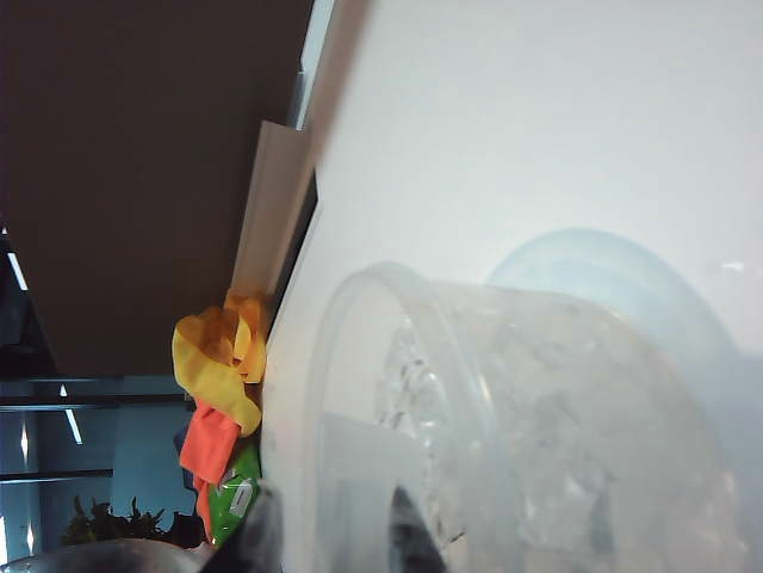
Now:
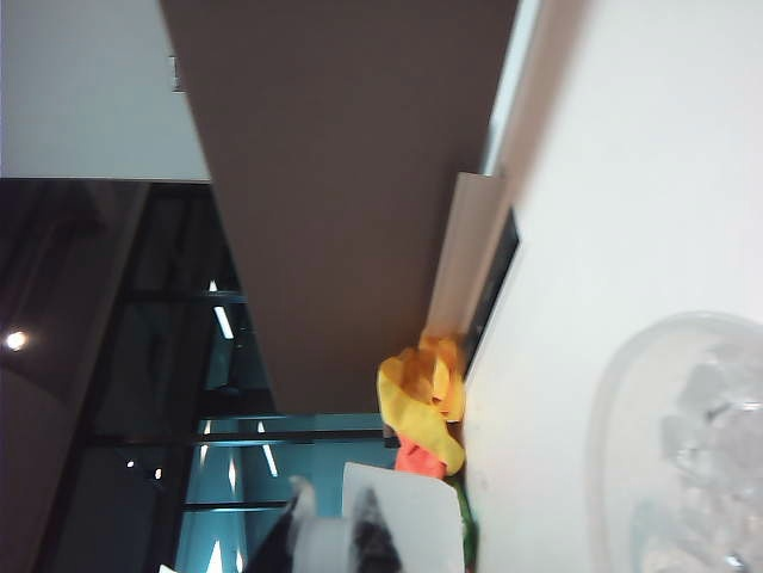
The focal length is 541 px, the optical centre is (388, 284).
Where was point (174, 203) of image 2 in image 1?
out of view
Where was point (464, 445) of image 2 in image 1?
[261, 407]
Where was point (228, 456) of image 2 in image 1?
[19, 423]
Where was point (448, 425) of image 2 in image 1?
[247, 387]
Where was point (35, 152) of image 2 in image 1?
out of view
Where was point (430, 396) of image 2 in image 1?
[231, 358]
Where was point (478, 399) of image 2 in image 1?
[276, 360]
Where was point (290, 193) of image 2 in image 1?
[61, 119]
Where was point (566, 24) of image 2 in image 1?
out of view
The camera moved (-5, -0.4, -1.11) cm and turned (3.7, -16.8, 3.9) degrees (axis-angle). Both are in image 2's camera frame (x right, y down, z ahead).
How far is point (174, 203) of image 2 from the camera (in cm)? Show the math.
Match in image 1: out of view, so can't triangulate
Estimated depth ~ 456.3 cm
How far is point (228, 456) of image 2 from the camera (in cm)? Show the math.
Match in image 1: (19, 423)
Lens distortion: small
Corrected for the turn = (19, 423) rotated by (-3.7, 16.8, -3.9) degrees = (223, 457)
Parallax in x = 223 - 228 = -5 px, too small to triangulate
Estimated depth ~ 492.3 cm
